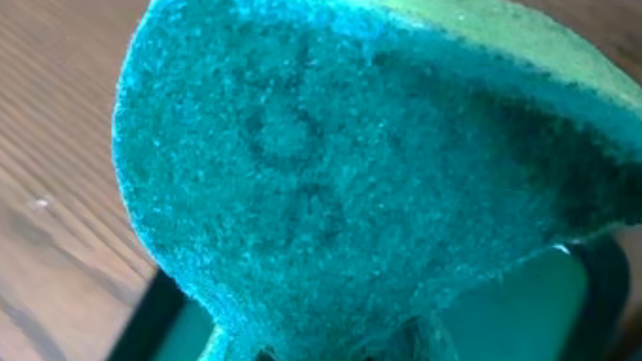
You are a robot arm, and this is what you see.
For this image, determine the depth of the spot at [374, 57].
Roughly 7.6 centimetres
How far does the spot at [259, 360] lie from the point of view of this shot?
Roughly 8.8 centimetres
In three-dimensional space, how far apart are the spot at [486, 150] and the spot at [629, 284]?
Roughly 25.0 centimetres
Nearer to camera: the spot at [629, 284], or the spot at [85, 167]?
The spot at [629, 284]
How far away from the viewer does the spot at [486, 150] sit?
Roughly 8.1 centimetres
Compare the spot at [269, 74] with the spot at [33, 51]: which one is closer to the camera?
The spot at [269, 74]
